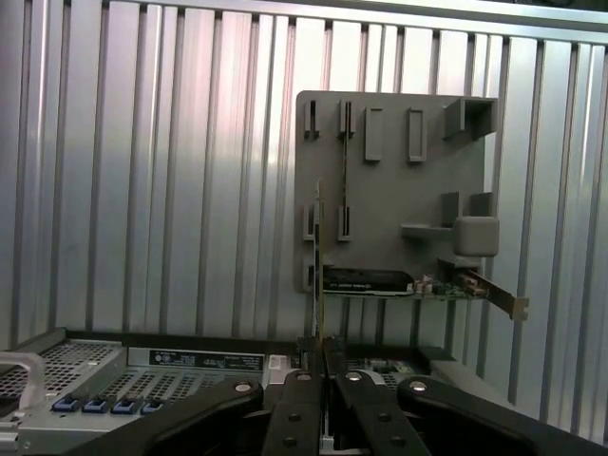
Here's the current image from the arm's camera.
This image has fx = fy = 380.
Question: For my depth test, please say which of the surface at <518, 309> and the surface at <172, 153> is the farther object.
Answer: surface at <172, 153>

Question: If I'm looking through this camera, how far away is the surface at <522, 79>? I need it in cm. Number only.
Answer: 41.0

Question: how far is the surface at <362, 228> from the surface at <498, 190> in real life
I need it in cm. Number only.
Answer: 16.1

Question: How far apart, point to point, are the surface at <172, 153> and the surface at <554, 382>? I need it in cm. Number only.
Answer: 50.0

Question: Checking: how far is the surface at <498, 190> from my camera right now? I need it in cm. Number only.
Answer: 41.2

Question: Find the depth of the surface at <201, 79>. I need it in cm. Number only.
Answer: 39.7

